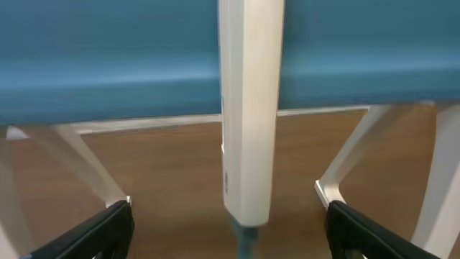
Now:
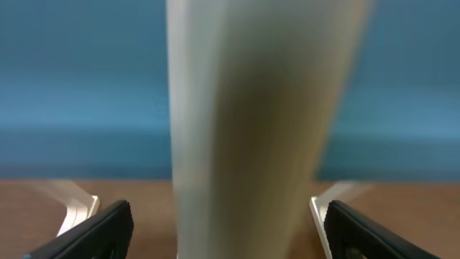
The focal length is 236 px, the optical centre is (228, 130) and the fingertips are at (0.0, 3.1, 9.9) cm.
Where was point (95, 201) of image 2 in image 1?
[129, 200]
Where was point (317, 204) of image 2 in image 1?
[321, 185]
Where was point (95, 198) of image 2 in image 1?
[128, 198]
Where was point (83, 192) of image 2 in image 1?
[120, 191]
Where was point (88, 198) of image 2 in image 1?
[123, 197]
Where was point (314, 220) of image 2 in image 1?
[321, 200]
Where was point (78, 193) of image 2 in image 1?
[116, 192]
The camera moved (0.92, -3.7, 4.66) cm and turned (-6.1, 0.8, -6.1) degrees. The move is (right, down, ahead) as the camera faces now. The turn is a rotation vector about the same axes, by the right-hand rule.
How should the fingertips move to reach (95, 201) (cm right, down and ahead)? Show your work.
In image 1: (129, 200)
Lens distortion: small
Corrected for the turn = (129, 200) rotated by (6.1, -0.8, 6.1) degrees = (122, 163)
Parallax in y = 163 - 201 = -38 px
Pixels from centre = 163 - 130 = 33 px
Depth = (focal length * move down - pixels from centre * move ahead) / parallax = (236 * (-3.7) - 33 * 4.66) / (-38) = (-873.2 - 153.78) / (-38) = -1026.98 / (-38) = 27.0 cm
Right of the camera = (x - centre x) * depth / focal length = (95 - 228) * 27.0 / 236 = -15.2 cm
Down from the camera = (y - centre y) * depth / focal length = (201 - 130) * 27.0 / 236 = 8.1 cm
From the fingertips = (right, down, depth) - fingertips = (-15.2, 8.1, 27.0) - (0.0, 3.1, 9.9) = (-15.2, 5.0, 17.1) cm
Between the fingers? no
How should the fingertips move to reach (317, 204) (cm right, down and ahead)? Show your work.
In image 1: (321, 185)
Lens distortion: small
Corrected for the turn = (321, 185) rotated by (6.1, -0.8, 6.1) degrees = (310, 168)
Parallax in y = 168 - 204 = -36 px
Pixels from centre = 168 - 130 = 38 px
Depth = (focal length * move down - pixels from centre * move ahead) / parallax = (236 * (-3.7) - 38 * 4.66) / (-36) = (-873.2 - 177.08) / (-36) = -1050.28 / (-36) = 29.2 cm
Right of the camera = (x - centre x) * depth / focal length = (317 - 228) * 29.2 / 236 = 11.0 cm
Down from the camera = (y - centre y) * depth / focal length = (204 - 130) * 29.2 / 236 = 9.2 cm
From the fingertips = (right, down, depth) - fingertips = (11.0, 9.2, 29.2) - (0.0, 3.1, 9.9) = (11.0, 6.1, 19.3) cm
Between the fingers? no
